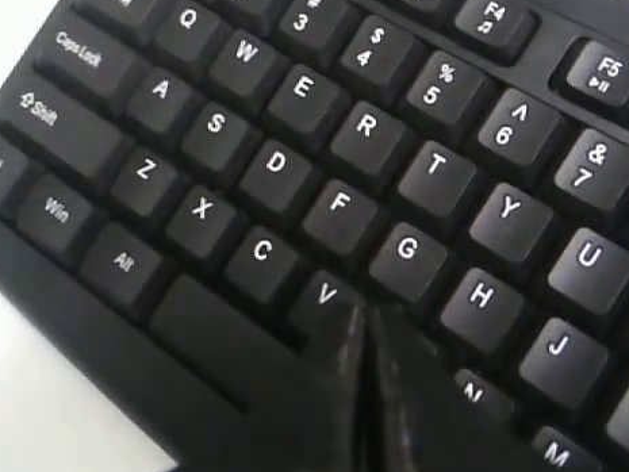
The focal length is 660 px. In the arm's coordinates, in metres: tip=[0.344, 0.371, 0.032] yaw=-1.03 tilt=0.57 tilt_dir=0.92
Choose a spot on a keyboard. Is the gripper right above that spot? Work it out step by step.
Keyboard: pixel (275, 114)
Spot straight below the gripper: (389, 377)
Gap right in the image: about -0.030 m
Gap up in the image: about 0.061 m
Image right, in the arm's axes = (cos(yaw), sin(yaw)) = (cos(-1.03), sin(-1.03)) = (0.515, -0.857)
Image up, in the arm's axes = (-sin(yaw), cos(yaw)) = (0.857, 0.515)
Move = gap right * image right + gap up * image up = -0.030 * (0.515, -0.857) + 0.061 * (0.857, 0.515) = (0.037, 0.057) m
Target = tip + move = (0.344, 0.371) + (0.037, 0.057) = (0.381, 0.428) m
Length of the move = sqrt(0.037^2 + 0.057^2) = 0.068 m
Lined up (within 0.02 m)? 0.068 >= 0.02, so no
